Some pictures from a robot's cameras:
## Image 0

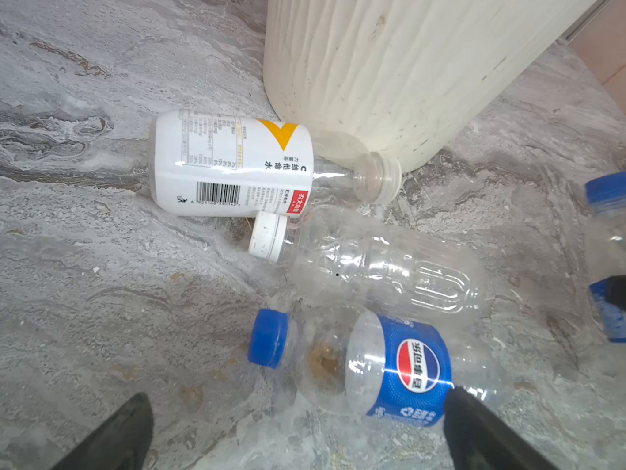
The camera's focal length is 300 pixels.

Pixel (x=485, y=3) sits 16.5 centimetres from the camera.
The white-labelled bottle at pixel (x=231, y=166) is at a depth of 18.5 centimetres.
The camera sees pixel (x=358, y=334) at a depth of 17.3 centimetres.
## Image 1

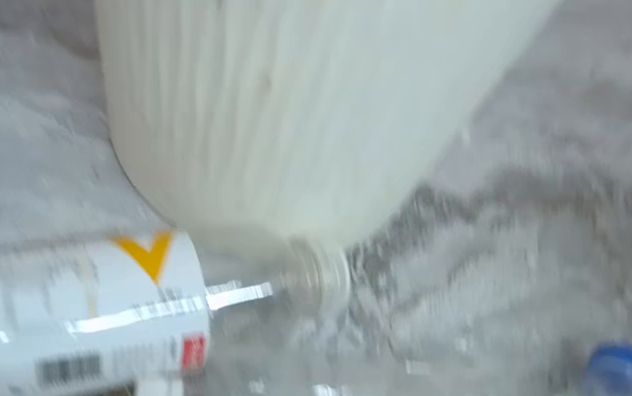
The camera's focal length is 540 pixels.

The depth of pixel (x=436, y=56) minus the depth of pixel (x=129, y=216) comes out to -9.2 centimetres.
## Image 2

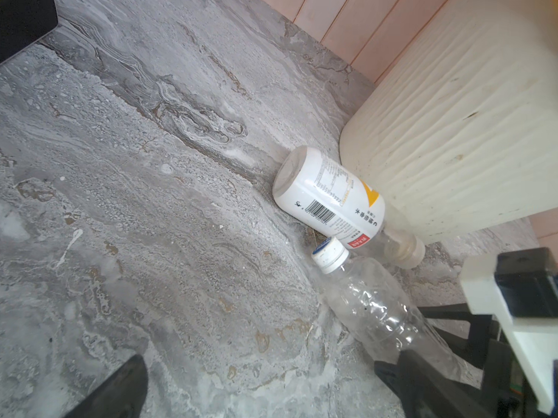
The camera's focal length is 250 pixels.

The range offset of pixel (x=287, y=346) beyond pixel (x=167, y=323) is 3.8 centimetres.
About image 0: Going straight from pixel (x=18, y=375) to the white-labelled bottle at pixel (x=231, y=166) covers 16.4 centimetres.
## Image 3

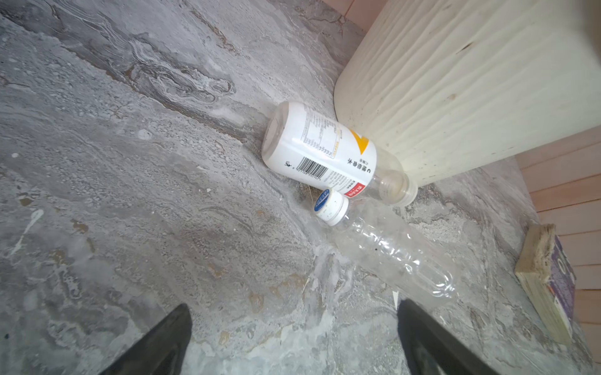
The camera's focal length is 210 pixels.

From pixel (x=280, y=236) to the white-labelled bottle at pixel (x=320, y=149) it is 8.8 centimetres.
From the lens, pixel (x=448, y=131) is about 21.1 centimetres away.
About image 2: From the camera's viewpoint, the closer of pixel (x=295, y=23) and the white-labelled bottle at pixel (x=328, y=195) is the white-labelled bottle at pixel (x=328, y=195).
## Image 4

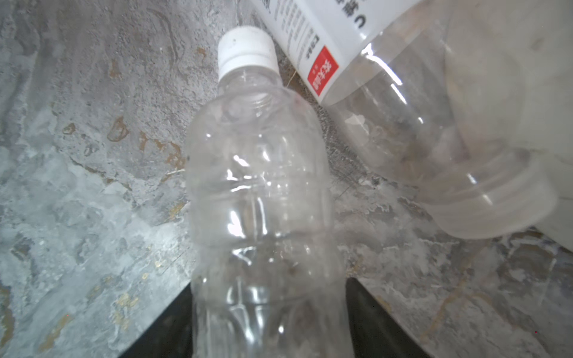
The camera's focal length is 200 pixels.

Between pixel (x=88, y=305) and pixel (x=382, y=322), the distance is 15.3 centimetres.
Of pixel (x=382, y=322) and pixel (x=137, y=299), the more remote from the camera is pixel (x=137, y=299).
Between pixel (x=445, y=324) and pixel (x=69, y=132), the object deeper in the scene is pixel (x=69, y=132).
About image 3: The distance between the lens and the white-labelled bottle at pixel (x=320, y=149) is 18.6 centimetres.
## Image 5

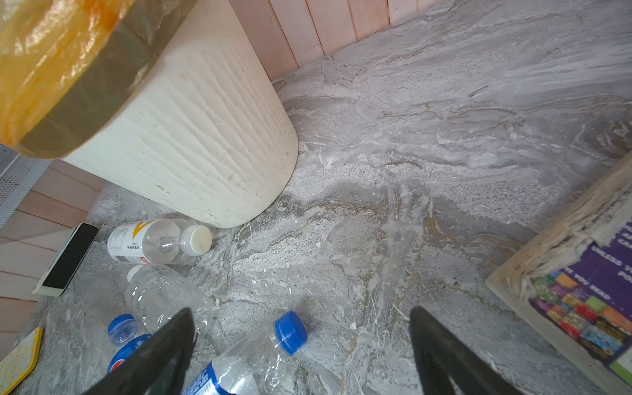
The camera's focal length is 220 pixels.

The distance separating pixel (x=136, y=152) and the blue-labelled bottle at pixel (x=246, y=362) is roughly 20.0 centimetres.
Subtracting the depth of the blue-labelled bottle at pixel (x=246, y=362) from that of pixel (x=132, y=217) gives 30.3 centimetres.
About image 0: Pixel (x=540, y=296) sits 30.1 centimetres from the camera.
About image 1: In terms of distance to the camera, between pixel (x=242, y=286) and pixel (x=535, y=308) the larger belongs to pixel (x=535, y=308).
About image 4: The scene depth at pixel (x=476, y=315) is 11.0 centimetres.
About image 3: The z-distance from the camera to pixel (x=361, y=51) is 26.6 centimetres.
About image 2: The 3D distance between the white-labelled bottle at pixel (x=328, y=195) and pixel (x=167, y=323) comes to 16.5 centimetres.
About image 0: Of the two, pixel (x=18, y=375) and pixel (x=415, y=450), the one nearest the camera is pixel (x=18, y=375).
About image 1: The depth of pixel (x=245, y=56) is 22.5 centimetres.
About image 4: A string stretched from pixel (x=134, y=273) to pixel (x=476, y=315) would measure 19.4 centimetres.
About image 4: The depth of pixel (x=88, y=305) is 11.6 centimetres.
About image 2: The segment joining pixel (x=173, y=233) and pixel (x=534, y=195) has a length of 33.1 centimetres.
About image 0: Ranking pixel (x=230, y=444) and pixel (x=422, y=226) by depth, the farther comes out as pixel (x=422, y=226).
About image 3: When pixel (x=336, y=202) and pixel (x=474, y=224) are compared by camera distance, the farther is pixel (x=474, y=224).
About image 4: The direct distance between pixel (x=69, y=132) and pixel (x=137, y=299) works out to 11.2 centimetres.
